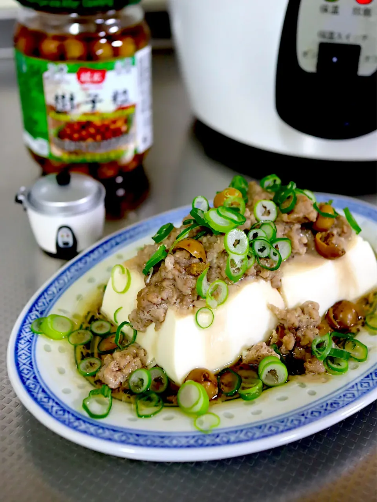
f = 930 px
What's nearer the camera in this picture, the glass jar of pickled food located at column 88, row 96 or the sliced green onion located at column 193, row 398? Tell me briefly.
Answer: Looks like the sliced green onion.
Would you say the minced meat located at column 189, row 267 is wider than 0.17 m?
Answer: Nope.
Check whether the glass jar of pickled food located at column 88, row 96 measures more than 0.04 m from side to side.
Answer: Yep.
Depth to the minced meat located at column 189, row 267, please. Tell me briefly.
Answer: Maybe 0.428 m.
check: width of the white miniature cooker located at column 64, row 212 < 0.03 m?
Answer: Nope.
